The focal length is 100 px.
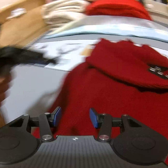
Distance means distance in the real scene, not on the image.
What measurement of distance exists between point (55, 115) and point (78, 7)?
40.20 inches

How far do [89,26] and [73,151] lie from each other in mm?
860

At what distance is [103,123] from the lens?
0.076m

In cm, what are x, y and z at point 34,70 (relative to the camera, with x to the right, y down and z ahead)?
(-29.8, -8.4, 52.3)

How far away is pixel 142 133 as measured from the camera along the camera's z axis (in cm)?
5.5

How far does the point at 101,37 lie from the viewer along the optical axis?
605mm

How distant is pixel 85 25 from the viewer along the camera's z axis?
752 mm

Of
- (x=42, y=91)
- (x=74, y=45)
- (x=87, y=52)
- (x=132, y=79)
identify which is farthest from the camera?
(x=74, y=45)

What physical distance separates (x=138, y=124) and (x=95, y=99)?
0.670ft

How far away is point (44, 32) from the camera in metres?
1.102

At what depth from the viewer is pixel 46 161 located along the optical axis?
0.034 metres

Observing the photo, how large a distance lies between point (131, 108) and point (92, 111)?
173 mm

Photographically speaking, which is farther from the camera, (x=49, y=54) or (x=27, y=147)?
(x=49, y=54)

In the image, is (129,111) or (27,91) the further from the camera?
(27,91)

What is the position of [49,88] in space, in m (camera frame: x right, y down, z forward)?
(-0.145, 0.017, 0.383)

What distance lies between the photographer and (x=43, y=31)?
108.5 centimetres

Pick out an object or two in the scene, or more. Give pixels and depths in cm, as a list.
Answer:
- grey bed sheet (31, 84): 43.4 cm

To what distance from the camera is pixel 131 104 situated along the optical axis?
0.798 feet
